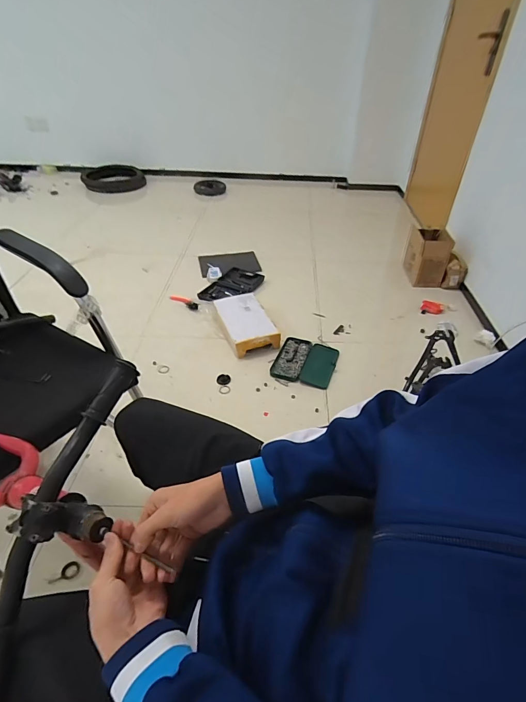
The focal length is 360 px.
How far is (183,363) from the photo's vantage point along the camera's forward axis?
1540 mm

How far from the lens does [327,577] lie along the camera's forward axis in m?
0.301

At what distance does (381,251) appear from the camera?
2217 mm

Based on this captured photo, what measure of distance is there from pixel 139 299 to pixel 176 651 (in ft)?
5.596

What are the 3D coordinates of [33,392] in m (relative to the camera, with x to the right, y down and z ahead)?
(-0.458, 0.088, 0.761)

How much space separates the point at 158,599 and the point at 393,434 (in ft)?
1.025

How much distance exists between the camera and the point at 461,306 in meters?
1.744

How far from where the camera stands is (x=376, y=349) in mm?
1580

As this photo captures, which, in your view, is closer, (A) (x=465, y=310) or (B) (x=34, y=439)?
(B) (x=34, y=439)

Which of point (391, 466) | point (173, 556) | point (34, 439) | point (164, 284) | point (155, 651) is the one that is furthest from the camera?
point (164, 284)

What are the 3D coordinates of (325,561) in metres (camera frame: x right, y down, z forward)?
(0.059, 0.196, 0.315)

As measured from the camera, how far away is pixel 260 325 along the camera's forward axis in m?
1.675

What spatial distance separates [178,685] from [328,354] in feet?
4.295

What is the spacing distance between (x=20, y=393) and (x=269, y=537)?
24.30 inches

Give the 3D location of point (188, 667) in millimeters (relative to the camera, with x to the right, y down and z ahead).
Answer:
(-64, 274, 293)

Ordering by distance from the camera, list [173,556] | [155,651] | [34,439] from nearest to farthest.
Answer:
[155,651], [173,556], [34,439]

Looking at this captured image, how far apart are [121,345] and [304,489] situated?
4.575 ft

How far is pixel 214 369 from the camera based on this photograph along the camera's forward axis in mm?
1505

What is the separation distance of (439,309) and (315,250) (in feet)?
2.679

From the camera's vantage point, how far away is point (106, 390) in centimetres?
48.4

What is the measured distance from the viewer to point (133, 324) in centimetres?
173.0

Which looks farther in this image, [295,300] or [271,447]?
[295,300]

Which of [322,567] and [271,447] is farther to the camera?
[271,447]
